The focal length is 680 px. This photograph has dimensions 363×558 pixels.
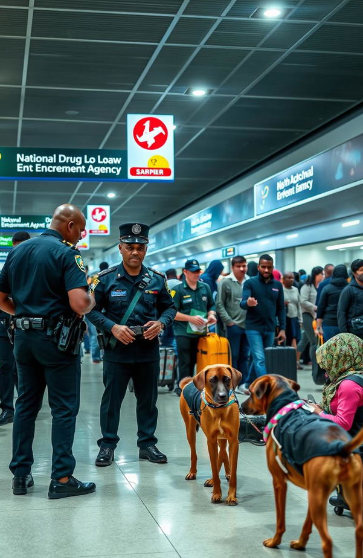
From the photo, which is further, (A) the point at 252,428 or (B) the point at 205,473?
(A) the point at 252,428

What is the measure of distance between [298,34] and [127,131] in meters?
3.10

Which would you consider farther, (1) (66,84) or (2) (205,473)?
(1) (66,84)

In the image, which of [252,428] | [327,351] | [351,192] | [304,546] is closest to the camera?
[304,546]

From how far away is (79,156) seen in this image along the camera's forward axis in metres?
9.99

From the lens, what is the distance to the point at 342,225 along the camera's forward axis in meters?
12.1

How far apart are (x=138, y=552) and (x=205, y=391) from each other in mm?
1211

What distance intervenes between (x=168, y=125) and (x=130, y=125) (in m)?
0.61

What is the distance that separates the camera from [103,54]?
8.85 meters

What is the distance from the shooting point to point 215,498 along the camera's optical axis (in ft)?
14.0

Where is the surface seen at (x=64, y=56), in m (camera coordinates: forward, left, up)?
(8.87, 1.52, 2.91)

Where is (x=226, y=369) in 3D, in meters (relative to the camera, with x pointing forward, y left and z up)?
(4.30, -0.28, -0.57)

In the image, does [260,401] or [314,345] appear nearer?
[260,401]

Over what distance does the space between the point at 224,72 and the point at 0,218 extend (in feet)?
37.9

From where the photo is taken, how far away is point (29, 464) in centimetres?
458

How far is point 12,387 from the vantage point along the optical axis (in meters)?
7.37

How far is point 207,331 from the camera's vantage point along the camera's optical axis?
845cm

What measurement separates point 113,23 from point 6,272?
14.4 ft

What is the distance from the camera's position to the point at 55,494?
440 cm

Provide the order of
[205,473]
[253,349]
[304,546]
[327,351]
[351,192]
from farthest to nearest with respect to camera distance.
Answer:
[351,192]
[253,349]
[205,473]
[327,351]
[304,546]

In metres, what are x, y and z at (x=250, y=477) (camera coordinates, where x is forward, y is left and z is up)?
(4.97, -0.51, -1.44)

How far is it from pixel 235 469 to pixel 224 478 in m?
0.77

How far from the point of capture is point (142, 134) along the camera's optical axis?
1033 cm
